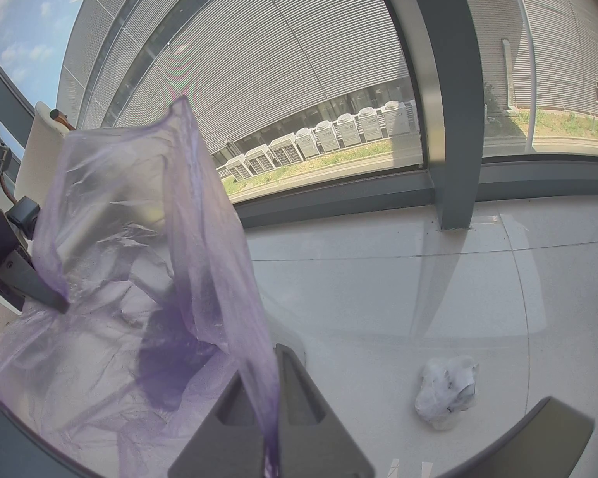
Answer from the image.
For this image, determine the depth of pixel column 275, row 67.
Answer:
14.3 in
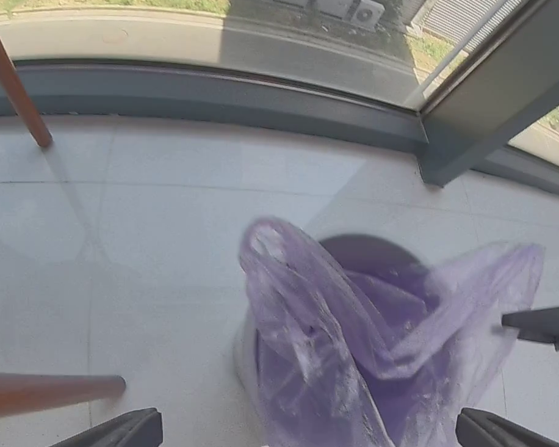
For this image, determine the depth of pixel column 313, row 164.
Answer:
24.4 in
